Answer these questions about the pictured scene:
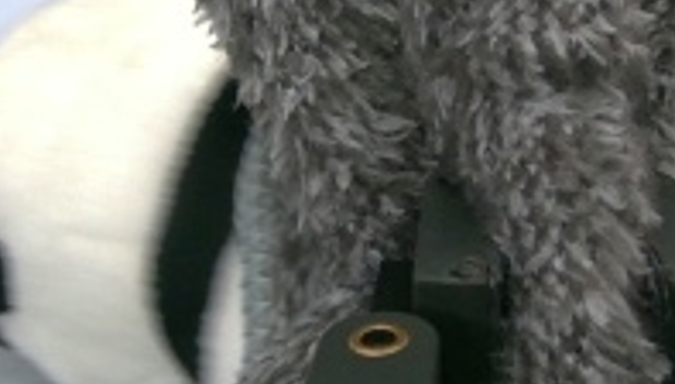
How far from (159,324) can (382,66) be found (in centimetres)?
11.3

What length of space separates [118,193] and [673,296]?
0.146 metres

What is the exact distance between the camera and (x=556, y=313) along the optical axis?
74 mm

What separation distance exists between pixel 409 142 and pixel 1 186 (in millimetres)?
144

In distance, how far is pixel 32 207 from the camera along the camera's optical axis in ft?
0.668

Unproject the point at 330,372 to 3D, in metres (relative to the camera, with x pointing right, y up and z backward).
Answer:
(0.000, -0.016, -0.069)

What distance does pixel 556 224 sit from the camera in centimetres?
7.7

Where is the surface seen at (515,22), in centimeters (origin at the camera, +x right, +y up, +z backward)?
(2.1, 2.0, -8.4)

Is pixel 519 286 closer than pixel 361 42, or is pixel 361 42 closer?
pixel 519 286

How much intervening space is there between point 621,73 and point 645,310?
28 mm

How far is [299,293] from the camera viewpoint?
10.5cm

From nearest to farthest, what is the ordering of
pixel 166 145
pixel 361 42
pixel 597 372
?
1. pixel 597 372
2. pixel 361 42
3. pixel 166 145

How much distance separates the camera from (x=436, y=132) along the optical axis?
9.3 centimetres

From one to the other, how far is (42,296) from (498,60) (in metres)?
0.162

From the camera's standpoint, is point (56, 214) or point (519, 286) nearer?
point (519, 286)

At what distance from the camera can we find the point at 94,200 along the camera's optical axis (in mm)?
193

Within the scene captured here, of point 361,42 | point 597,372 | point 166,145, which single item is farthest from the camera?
point 166,145

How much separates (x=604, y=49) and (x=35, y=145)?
0.528ft

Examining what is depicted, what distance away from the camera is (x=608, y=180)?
7.8cm

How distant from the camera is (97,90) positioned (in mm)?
199

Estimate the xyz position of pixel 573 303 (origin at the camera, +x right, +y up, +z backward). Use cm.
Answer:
(2.4, -1.2, -7.4)

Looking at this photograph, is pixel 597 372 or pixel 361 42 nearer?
pixel 597 372

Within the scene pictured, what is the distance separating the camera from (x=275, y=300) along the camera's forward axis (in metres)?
0.108
